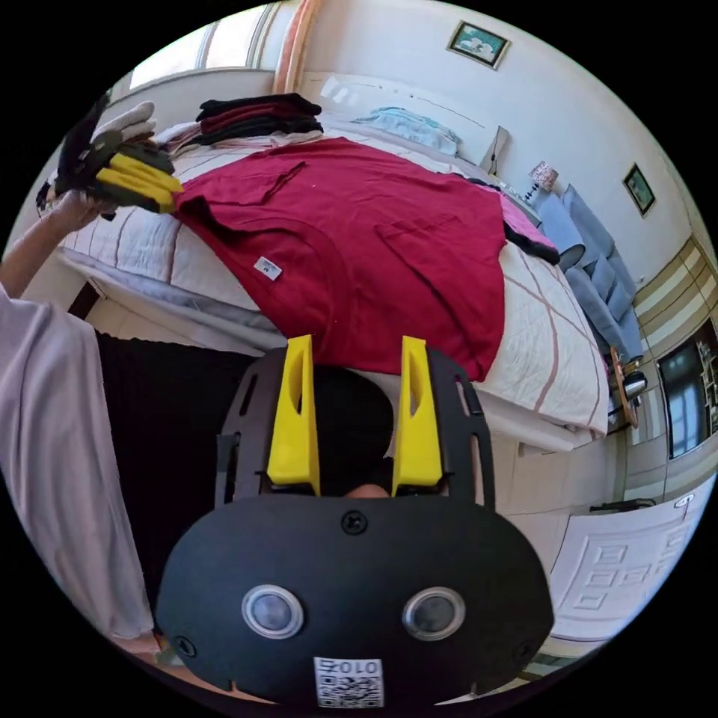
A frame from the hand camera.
Query: Pick the nearer of the spot at pixel <535, 383> and the spot at pixel <300, 485>.
Result: the spot at pixel <300, 485>
Query: The spot at pixel <231, 276>: more than 11 cm from the lens or not?
Result: Yep
Query: Distance between the spot at pixel <416, 234> and the spot at pixel <300, 485> please
Result: It's about 28.4 cm.
Query: Need depth of the spot at pixel <339, 386> from the camera.
Result: I'd estimate 23.6 cm.
Query: For this photo, is the spot at pixel <330, 208> or the spot at pixel <471, 202> closer to the camera?
Result: Looks like the spot at pixel <330, 208>.
